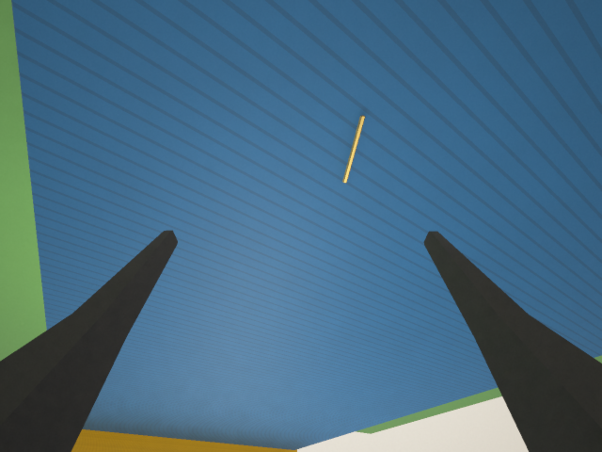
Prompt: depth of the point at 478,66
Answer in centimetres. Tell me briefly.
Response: Measured from the camera, the point at 478,66 is 14.6 centimetres away.

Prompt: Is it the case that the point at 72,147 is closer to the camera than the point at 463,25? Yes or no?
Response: No

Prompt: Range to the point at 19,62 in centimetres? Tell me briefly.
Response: The range from the camera to the point at 19,62 is 14.2 centimetres.

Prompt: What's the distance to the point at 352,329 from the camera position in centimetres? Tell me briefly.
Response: The z-distance from the camera to the point at 352,329 is 35.0 centimetres.

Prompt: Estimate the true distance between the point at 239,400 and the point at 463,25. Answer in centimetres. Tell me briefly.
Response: The estimated distance from the point at 463,25 to the point at 239,400 is 73.7 centimetres.

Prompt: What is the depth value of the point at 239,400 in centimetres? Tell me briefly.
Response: The z-distance from the camera to the point at 239,400 is 55.8 centimetres.

